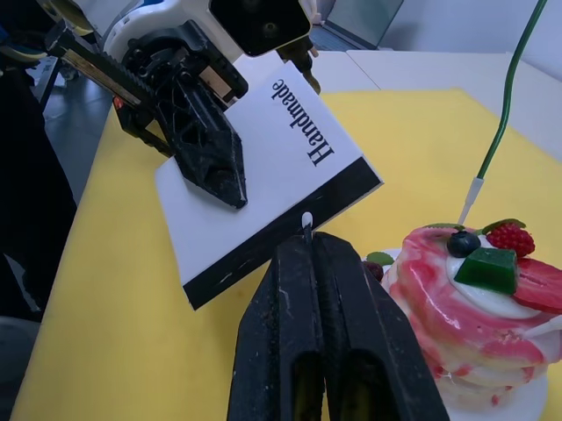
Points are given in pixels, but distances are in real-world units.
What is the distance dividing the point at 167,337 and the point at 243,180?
0.113m

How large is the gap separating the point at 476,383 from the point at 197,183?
15.7cm

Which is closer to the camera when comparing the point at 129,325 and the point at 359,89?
the point at 129,325

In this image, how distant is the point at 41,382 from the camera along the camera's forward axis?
0.168 meters

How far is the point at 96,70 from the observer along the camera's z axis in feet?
0.441

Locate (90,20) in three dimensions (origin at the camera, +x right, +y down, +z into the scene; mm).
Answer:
(-108, -106, 190)

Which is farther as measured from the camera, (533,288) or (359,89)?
(359,89)

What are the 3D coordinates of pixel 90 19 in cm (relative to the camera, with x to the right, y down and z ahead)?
(-10.7, -10.6, 19.0)

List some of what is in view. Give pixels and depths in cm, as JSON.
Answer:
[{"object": "match", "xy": [307, 220], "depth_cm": 11.1}]

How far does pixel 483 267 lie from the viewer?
0.506ft

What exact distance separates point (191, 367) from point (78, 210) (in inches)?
6.02

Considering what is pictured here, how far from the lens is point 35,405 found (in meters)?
0.160

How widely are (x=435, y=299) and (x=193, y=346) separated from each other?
12.8 centimetres

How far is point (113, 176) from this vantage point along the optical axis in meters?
0.282

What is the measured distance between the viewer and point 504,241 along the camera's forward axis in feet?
0.553

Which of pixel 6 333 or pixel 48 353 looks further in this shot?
pixel 6 333

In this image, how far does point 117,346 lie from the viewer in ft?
0.596

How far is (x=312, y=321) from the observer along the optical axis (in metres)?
0.061
